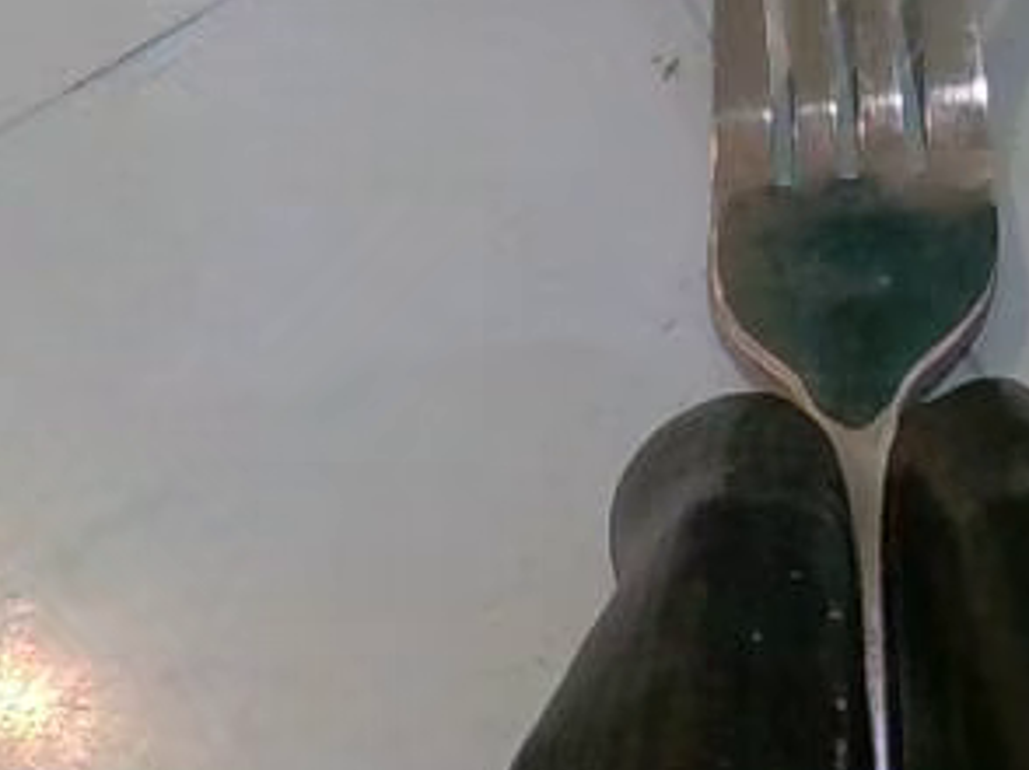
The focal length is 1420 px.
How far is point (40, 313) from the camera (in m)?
0.123
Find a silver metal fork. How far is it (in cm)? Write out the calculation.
Location: (852, 250)
Edge pixels: (715, 304), (985, 304)
Apparent size = 985 - 715 = 270 px
Real size ~ 2.1 cm
Depth = focal length * real size / apparent size = 1420 * 2.1 / 270 = 11.0 cm
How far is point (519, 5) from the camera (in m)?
0.129
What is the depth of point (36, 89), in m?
0.136
